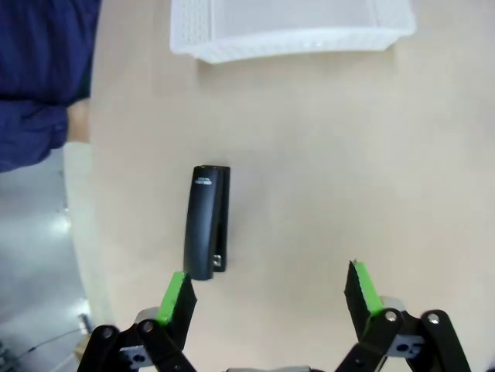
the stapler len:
11 cm
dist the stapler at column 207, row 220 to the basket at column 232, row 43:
17 cm
